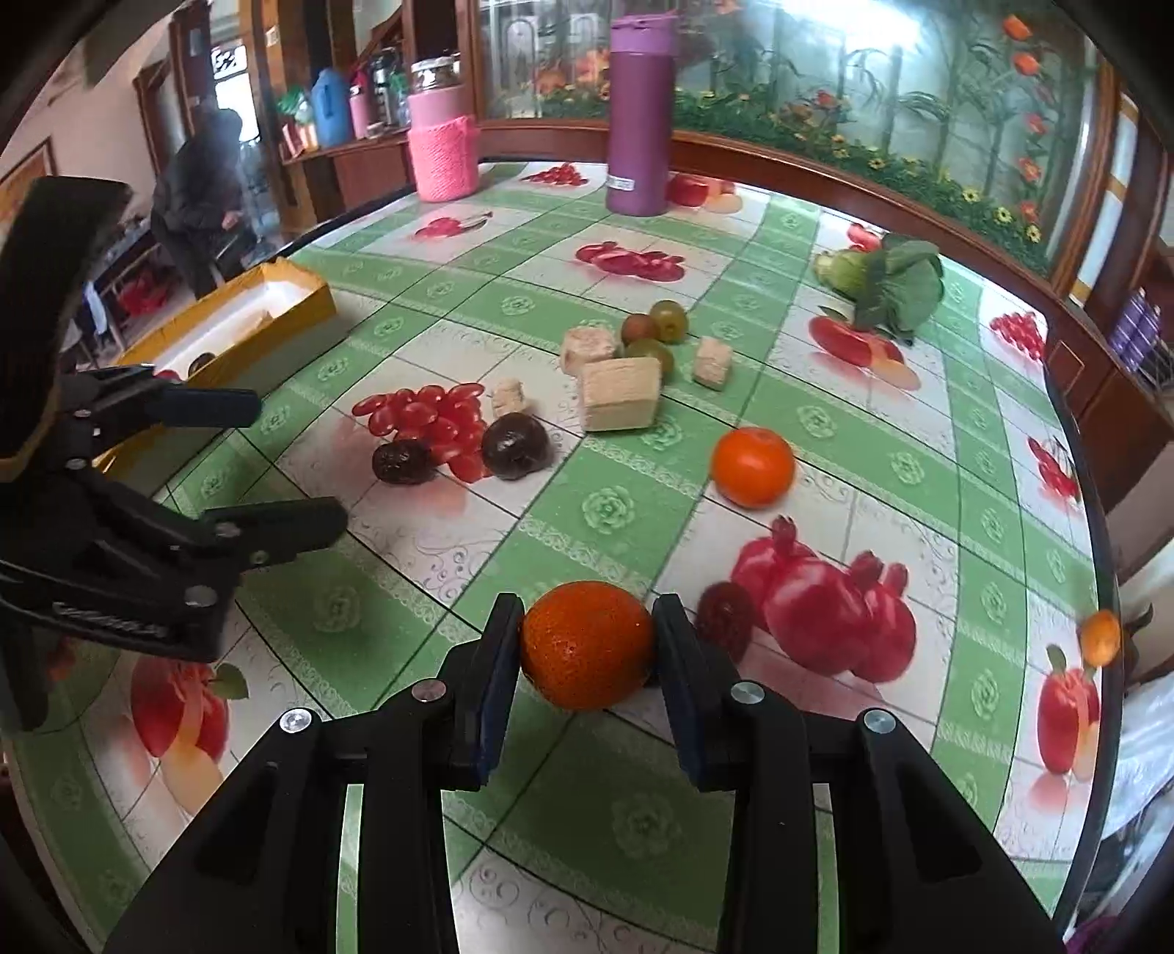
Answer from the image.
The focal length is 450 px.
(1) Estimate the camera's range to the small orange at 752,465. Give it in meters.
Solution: 0.164 meters
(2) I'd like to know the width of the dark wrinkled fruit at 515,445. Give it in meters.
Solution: 0.029 meters
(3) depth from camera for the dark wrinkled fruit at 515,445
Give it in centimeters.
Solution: 17.7 centimeters
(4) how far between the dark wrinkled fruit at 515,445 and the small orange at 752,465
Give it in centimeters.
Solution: 9.3 centimeters
